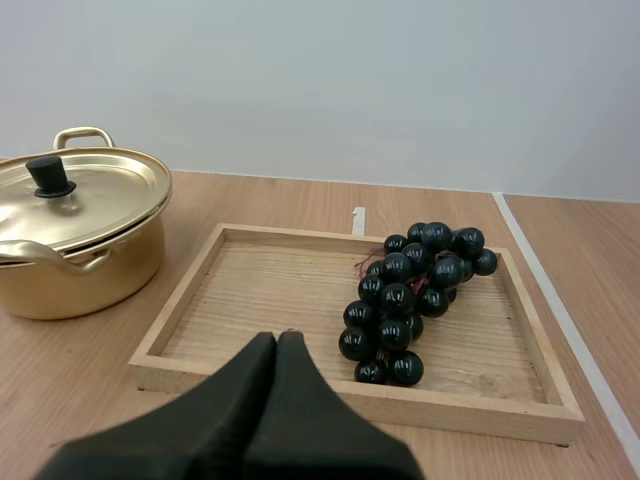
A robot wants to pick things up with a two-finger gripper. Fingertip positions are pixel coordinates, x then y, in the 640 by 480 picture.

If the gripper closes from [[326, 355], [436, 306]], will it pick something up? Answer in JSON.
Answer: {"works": false, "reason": "finger_hits_object"}

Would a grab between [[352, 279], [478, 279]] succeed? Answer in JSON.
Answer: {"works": true}

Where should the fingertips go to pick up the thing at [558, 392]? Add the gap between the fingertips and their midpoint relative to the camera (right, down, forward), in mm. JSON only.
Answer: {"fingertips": [[368, 269], [474, 299]], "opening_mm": 75, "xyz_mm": [67, 28, 272]}

